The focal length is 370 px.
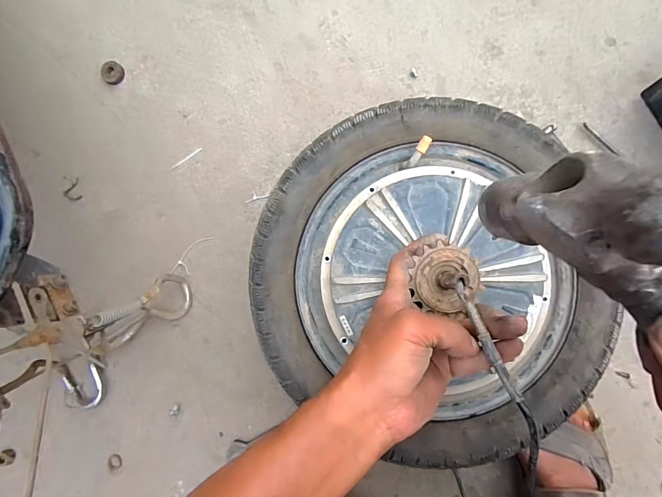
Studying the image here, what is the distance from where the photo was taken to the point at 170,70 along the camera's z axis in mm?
588

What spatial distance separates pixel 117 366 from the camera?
578 mm

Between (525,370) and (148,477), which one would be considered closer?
(525,370)

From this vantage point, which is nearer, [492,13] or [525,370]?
[525,370]

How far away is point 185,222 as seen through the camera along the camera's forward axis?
581 mm

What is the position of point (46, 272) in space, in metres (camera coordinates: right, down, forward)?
(-0.294, 0.025, 0.384)

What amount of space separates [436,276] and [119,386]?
1.729ft

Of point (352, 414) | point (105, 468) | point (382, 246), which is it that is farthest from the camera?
point (105, 468)

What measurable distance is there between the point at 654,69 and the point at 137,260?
0.781m

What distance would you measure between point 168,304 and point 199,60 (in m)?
0.381

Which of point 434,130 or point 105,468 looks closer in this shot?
point 434,130

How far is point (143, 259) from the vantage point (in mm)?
584

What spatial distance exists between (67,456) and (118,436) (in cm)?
9.7

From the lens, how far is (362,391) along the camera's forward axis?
0.240m

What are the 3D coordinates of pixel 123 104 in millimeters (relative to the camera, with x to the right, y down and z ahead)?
(-329, -229, 590)

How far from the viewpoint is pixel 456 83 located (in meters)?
0.530

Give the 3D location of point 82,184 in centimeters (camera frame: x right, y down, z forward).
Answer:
(-40.1, -10.3, 60.0)

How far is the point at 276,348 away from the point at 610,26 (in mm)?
607

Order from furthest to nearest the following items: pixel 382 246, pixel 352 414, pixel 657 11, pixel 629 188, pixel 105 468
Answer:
pixel 105 468
pixel 657 11
pixel 382 246
pixel 352 414
pixel 629 188

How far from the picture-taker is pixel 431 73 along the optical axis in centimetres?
53.4

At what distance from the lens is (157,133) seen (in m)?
0.582

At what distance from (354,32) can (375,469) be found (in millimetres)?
630

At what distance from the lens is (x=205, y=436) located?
554 mm
